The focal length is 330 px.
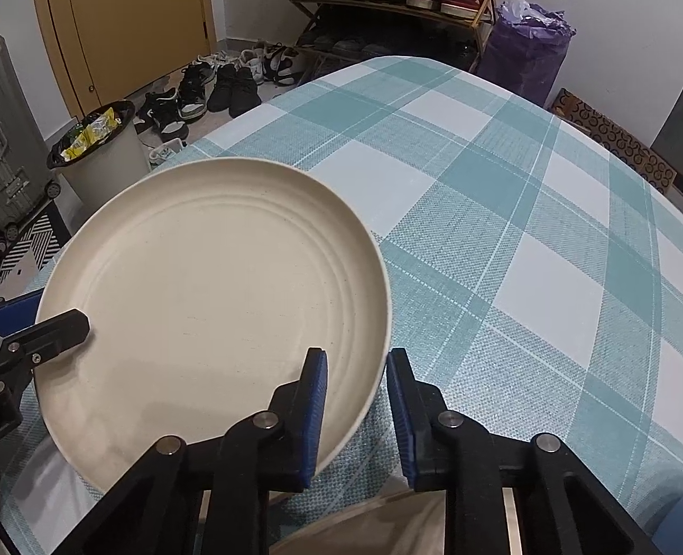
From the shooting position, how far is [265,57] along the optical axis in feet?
3.720

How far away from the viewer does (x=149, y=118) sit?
3.219 ft

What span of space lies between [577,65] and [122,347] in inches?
46.59

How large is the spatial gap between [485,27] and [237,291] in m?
0.961

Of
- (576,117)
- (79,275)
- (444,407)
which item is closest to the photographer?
(444,407)

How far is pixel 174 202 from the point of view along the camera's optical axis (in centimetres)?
19.2

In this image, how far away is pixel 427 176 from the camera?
22.5 cm

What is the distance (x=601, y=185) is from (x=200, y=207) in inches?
14.37

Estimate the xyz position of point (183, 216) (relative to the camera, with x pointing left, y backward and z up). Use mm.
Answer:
(102, -189, 39)

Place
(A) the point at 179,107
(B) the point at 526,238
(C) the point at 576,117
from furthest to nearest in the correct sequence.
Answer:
(A) the point at 179,107 > (C) the point at 576,117 > (B) the point at 526,238

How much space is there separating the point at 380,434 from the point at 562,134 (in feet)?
1.234

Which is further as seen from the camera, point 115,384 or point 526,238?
point 526,238

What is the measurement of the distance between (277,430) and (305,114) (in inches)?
10.60

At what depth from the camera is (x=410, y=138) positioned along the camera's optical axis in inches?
9.91

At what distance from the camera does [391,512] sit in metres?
0.097

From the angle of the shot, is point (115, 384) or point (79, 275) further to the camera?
point (79, 275)

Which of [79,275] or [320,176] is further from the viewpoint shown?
[320,176]

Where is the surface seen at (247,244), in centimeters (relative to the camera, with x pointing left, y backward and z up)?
(5.4, -18.0, 1.8)

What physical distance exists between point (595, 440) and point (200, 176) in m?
0.292

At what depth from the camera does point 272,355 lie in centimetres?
14.6

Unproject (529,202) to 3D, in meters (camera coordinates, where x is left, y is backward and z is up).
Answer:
(-0.146, -0.218, 0.059)

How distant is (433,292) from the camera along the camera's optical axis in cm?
17.3

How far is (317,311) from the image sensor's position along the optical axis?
0.159m
